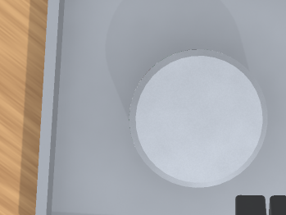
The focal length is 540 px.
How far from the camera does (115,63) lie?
0.357 m

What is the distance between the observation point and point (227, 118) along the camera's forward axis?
323 millimetres

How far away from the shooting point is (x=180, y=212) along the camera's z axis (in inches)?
14.30

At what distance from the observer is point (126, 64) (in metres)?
0.357

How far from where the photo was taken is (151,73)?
323 mm

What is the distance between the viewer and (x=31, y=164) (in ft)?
1.201

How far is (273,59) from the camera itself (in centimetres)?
35.4

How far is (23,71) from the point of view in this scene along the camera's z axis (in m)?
0.361

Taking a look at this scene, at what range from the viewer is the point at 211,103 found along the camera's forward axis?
0.322 meters
